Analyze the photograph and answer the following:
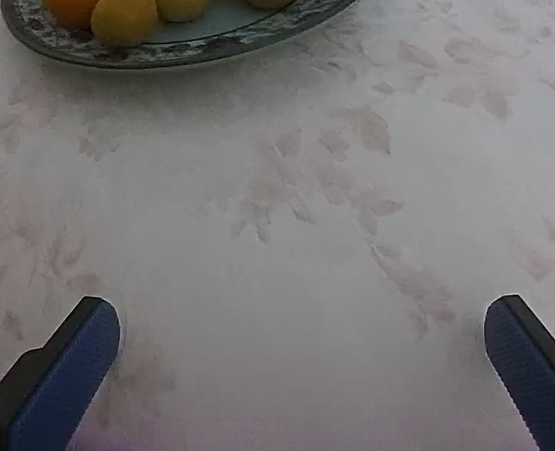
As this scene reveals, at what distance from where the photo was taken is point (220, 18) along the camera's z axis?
0.531 ft

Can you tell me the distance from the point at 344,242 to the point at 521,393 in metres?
0.065

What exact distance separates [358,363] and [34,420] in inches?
3.16

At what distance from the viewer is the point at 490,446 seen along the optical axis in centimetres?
10.5

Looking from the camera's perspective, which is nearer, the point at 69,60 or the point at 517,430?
the point at 517,430

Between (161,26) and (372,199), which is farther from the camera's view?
(161,26)

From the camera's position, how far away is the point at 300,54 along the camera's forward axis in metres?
0.161

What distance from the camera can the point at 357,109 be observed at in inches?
5.91

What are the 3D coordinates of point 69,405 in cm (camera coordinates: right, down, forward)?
(-4.4, 3.9, 8.6)

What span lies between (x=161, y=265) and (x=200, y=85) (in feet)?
0.217

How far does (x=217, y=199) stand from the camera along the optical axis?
0.137m

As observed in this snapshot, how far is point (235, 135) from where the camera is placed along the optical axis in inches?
5.76

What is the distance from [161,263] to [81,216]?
32 millimetres

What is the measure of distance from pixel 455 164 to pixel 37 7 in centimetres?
18.1

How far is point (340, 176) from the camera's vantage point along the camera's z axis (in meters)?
0.140

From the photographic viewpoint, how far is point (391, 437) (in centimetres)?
10.9

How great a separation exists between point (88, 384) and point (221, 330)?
3.9cm

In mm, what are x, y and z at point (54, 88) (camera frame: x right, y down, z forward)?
(-86, -50, 156)

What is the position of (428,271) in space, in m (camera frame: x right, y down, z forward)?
(0.043, 0.014, 0.127)

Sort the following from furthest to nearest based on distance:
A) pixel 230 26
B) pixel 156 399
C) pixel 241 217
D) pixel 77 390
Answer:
pixel 230 26 > pixel 241 217 > pixel 156 399 > pixel 77 390

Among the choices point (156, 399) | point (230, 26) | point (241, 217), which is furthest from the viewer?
point (230, 26)

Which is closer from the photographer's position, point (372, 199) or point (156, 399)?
point (156, 399)

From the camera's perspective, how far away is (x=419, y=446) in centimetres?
10.7
